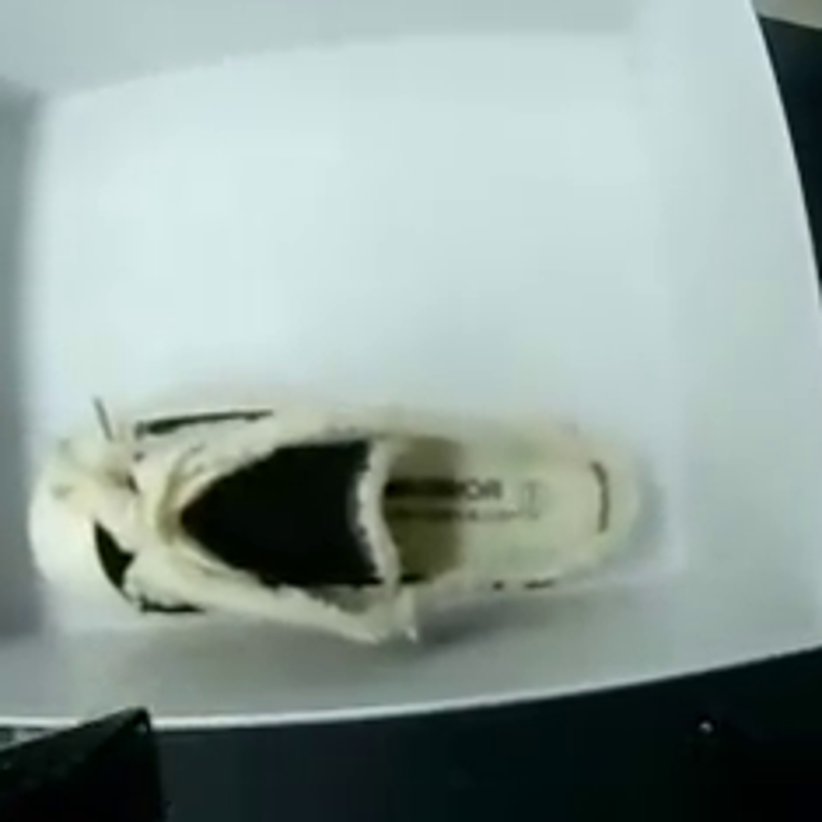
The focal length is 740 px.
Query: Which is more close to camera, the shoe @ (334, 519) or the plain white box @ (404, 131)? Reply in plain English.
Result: The shoe, by the look of it.
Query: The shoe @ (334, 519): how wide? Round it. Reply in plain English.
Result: Around 7 centimetres across.
